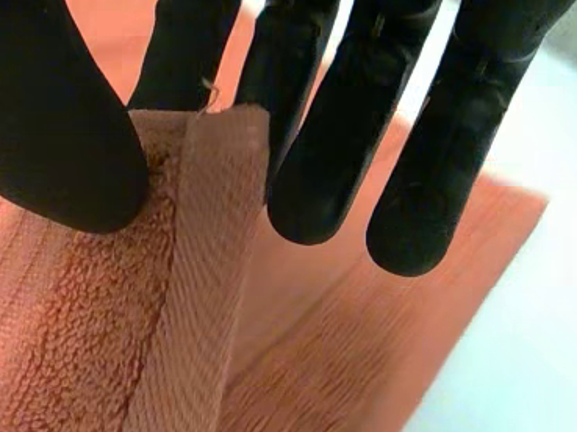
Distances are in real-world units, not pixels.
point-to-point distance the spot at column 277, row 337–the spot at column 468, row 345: 7.6 cm
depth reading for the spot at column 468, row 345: 22.9 cm
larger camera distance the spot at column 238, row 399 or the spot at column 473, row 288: the spot at column 473, row 288
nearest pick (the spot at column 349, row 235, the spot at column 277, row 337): the spot at column 277, row 337
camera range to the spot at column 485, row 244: 27.2 cm
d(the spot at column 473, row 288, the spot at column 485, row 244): 3.0 cm
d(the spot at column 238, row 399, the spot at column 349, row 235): 8.9 cm
